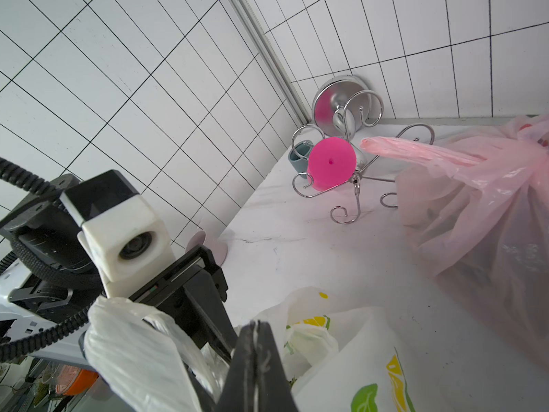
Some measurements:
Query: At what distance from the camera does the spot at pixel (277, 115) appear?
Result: 0.839 m.
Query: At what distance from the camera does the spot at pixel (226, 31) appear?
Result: 0.666 m.
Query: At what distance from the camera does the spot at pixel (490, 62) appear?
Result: 0.419 m.
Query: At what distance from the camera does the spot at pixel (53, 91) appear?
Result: 0.470 m.
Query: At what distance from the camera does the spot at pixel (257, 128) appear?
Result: 0.805 m.
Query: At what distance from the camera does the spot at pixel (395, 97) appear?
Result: 0.583 m.
